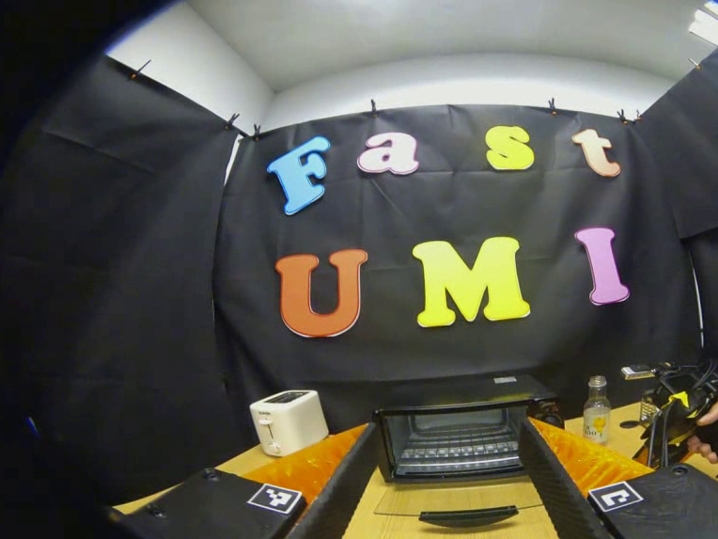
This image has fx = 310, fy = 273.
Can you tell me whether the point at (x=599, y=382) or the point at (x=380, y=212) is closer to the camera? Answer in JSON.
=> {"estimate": "point at (x=599, y=382)"}
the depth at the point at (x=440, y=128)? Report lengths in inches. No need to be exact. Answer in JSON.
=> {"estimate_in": 41}
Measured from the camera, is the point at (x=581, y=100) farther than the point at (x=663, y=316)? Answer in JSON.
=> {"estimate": true}
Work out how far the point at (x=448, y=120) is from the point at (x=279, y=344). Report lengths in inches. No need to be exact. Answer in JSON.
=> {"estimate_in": 44}
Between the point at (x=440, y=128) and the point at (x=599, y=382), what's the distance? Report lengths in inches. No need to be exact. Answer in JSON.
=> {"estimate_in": 43}
